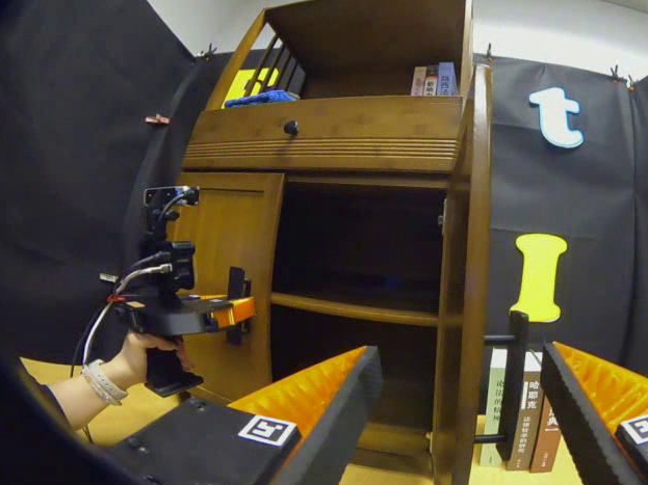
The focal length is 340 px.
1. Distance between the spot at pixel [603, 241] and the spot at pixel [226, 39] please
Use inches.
93.3
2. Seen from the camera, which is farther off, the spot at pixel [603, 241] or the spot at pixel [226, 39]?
spot at pixel [226, 39]
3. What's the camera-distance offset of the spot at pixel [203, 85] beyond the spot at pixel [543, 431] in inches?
34.4
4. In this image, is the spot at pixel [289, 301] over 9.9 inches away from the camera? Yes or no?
Yes
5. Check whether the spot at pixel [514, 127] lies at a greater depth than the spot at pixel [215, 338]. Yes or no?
Yes
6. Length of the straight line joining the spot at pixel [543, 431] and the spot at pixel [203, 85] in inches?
65.5
